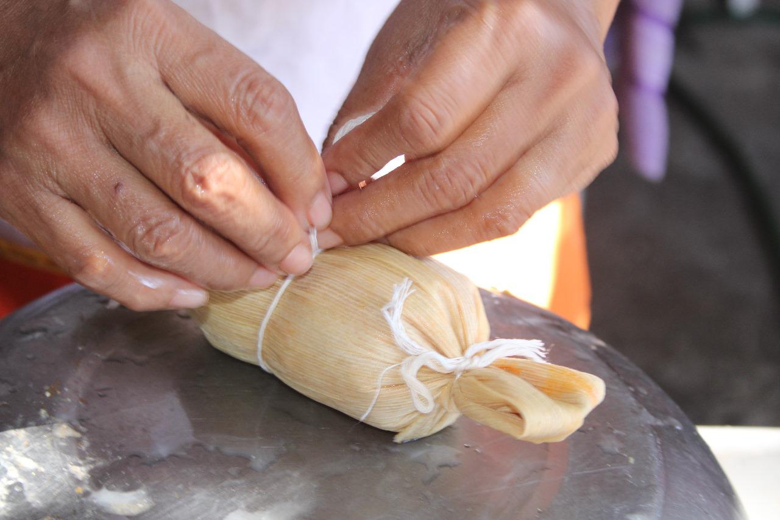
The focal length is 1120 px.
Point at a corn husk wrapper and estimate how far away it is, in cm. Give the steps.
Pixel: (364, 344)
Edge pixels: (211, 294), (595, 403)
Span in pixels = √((595 − 211)² + (403 − 294)²) = 399 px
Actual span ≈ 11.9 cm
Distance from the camera = focal length × actual span / span in pixels = 1120 × 11.9 / 399 = 33.4 cm
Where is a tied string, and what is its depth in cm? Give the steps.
Pixel: (442, 361)
Edge pixels: (382, 370), (545, 356)
Span in pixels = √((545 − 382)² + (370 − 356)²) = 164 px
Actual span ≈ 4.7 cm
Distance from the camera = focal length × actual span / span in pixels = 1120 × 4.7 / 164 = 32.1 cm
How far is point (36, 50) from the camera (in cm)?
30.7
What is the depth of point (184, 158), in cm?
29.8
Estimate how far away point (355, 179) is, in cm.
33.5
